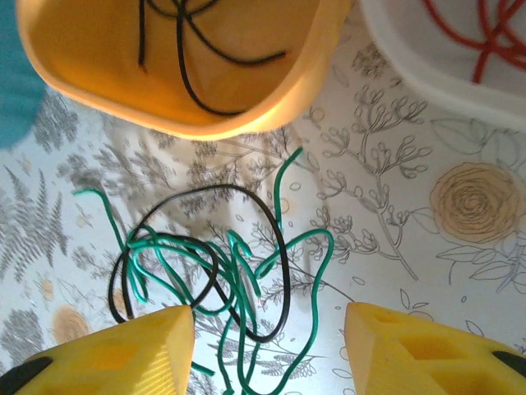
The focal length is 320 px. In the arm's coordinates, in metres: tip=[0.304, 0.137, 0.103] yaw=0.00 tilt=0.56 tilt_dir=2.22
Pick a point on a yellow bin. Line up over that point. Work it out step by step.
Yellow bin: pixel (80, 43)
Going straight down, the gripper lands at: (325, 260)
Offset right in the image ≈ -0.136 m
Offset up in the image ≈ 0.129 m
Image right, in the arm's axes = (cos(yaw), sin(yaw)) = (cos(0.00), sin(0.00)) = (1.000, 0.000)
Image up, in the arm's axes = (-sin(yaw), cos(yaw)) = (0.000, 1.000)
Move = offset right × image right + offset up × image up = -0.136 × (1.000, 0.000) + 0.129 × (0.000, 1.000) = (-0.136, 0.129) m
New position = tip + move = (0.304, 0.137) + (-0.136, 0.129) = (0.168, 0.266) m
Length of the move = √((-0.136)² + 0.129²) = 0.187 m
Lined up before the move (within 0.02 m)? 0.187 ≥ 0.02, so no
